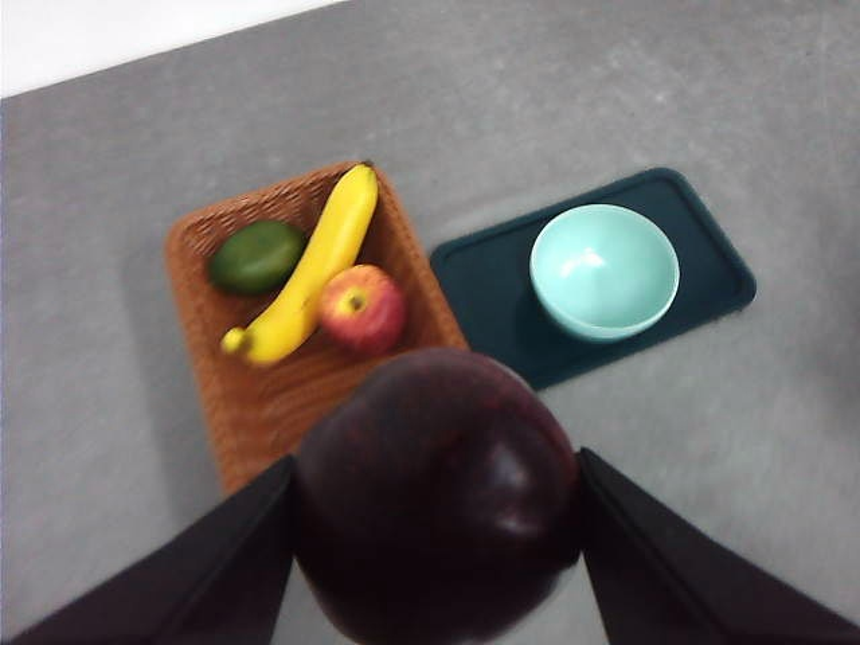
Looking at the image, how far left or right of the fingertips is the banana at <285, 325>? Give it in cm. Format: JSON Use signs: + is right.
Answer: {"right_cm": -12.4}
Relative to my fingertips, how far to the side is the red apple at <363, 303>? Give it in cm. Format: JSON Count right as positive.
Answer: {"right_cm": -6.1}
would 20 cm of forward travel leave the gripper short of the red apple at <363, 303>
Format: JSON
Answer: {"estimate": true}
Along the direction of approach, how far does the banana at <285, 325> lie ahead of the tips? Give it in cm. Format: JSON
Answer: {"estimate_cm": 34.7}
